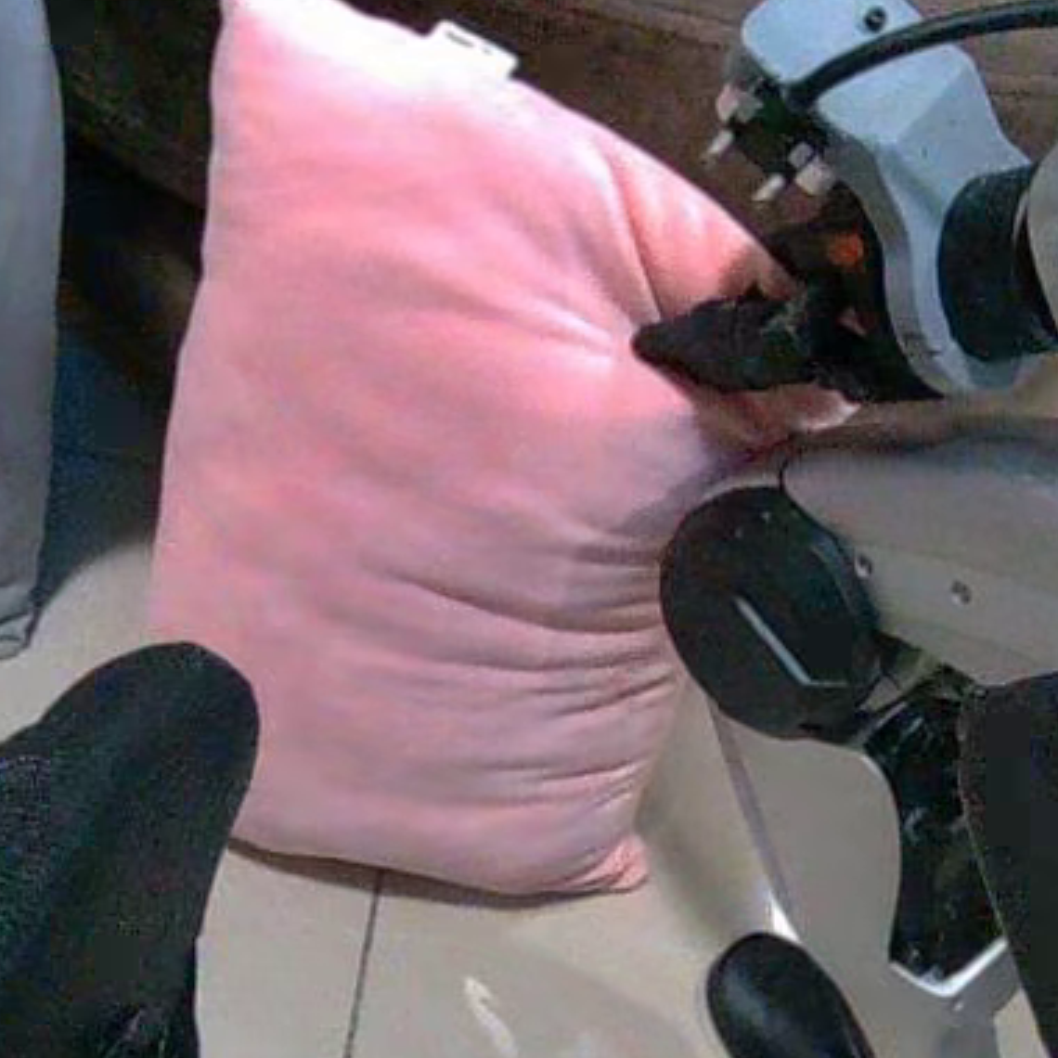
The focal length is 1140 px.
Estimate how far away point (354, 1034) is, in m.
0.593
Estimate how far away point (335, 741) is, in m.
0.524
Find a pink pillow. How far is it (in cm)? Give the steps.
Position in the image: (430, 483)
Edge pixels: (176, 400), (735, 463)
Apparent span = √((735 - 176)² + (463 - 400)²) = 563 px
Real span ≈ 21.9 cm
Depth = focal length · real span / apparent span = 1140 · 21.9 / 563 = 44.3 cm
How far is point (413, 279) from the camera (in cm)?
39.0
